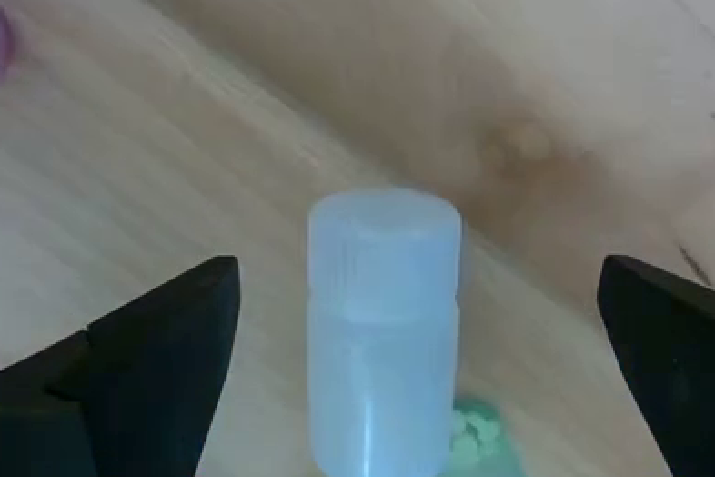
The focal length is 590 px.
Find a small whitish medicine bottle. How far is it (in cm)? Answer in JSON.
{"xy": [384, 232], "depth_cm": 11.8}
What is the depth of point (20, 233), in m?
0.144
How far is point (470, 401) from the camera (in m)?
0.163
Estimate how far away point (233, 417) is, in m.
0.164
